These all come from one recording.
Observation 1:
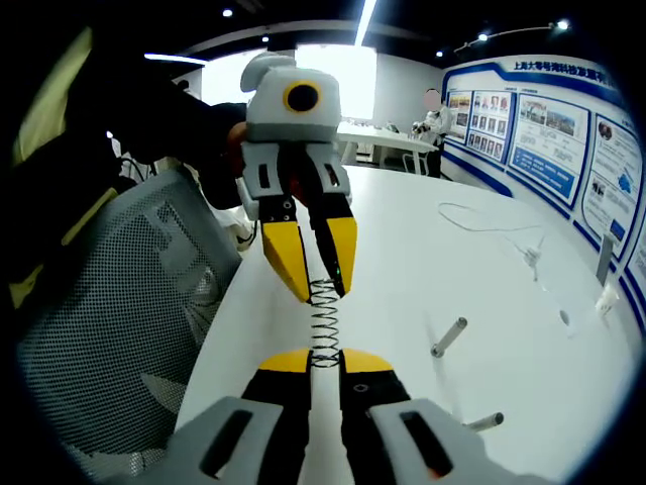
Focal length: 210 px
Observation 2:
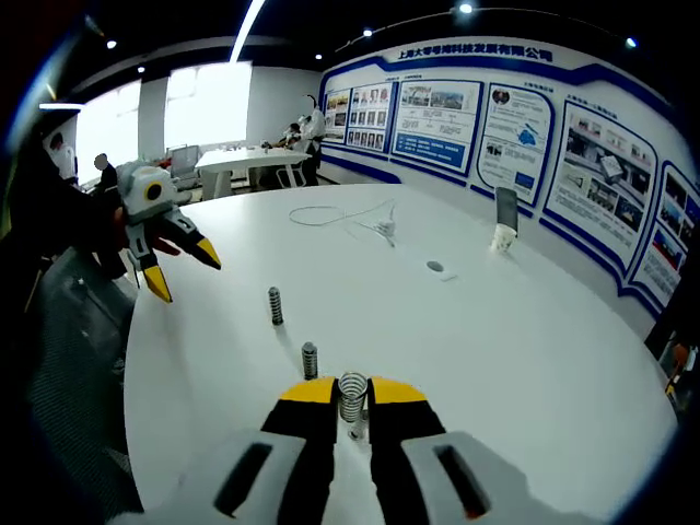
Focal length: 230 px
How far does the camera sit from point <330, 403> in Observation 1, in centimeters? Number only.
15.0
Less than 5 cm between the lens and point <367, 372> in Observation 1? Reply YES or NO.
NO
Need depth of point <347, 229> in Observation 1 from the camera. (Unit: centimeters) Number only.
13.2
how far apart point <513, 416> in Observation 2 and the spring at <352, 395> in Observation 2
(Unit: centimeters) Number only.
25.1
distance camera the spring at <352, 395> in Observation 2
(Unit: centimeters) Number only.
10.8
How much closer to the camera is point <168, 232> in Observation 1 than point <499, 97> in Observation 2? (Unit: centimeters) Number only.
110.9
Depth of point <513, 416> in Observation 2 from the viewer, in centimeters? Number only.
19.5
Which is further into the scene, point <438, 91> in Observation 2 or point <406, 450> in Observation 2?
point <438, 91> in Observation 2
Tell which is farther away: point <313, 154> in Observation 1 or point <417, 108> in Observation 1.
point <417, 108> in Observation 1
